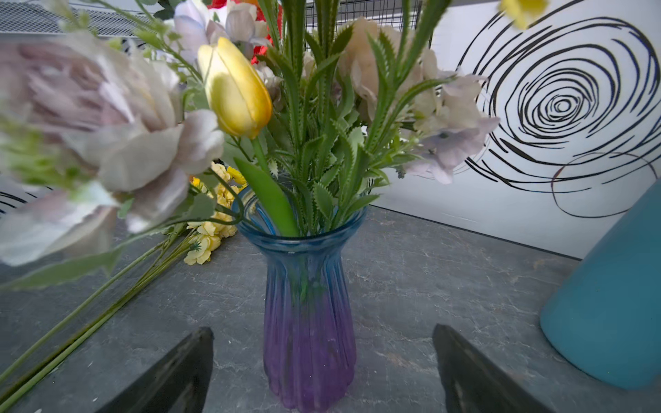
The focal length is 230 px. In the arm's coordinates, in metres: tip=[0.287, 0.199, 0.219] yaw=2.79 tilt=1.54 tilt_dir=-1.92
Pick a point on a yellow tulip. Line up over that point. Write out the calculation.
Yellow tulip: at (237, 93)
Going straight down, the gripper lands: below the image
Error right in the image ≈ -0.046 m
Error up in the image ≈ 0.066 m
Image right, in the arm's axes = (cos(yaw), sin(yaw)) = (cos(2.79), sin(2.79)) = (-0.939, 0.344)
Image up, in the arm's axes = (-sin(yaw), cos(yaw)) = (-0.344, -0.939)
Move = error right × image right + error up × image up = -0.046 × (-0.939, 0.344) + 0.066 × (-0.344, -0.939) = (0.020, -0.078) m
New position = tip + move = (0.287, 0.199) + (0.020, -0.078) = (0.307, 0.121) m
Distance to move = √(0.020² + (-0.078)²) = 0.081 m
Lined up already (within 0.02 m)? 0.081 ≥ 0.02, so no
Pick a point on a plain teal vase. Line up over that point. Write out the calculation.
Plain teal vase: at (590, 340)
Going straight down, the gripper lands: below the image
Error right in the image ≈ 0.296 m
Error up in the image ≈ 0.102 m
Image right, in the arm's axes = (cos(yaw), sin(yaw)) = (cos(2.79), sin(2.79)) = (-0.939, 0.344)
Image up, in the arm's axes = (-sin(yaw), cos(yaw)) = (-0.344, -0.939)
Move = error right × image right + error up × image up = 0.296 × (-0.939, 0.344) + 0.102 × (-0.344, -0.939) = (-0.313, 0.006) m
New position = tip + move = (0.287, 0.199) + (-0.313, 0.006) = (-0.026, 0.205) m
Distance to move = √((-0.313)² + 0.006²) = 0.313 m
Lined up already (within 0.02 m)? 0.313 ≥ 0.02, so no
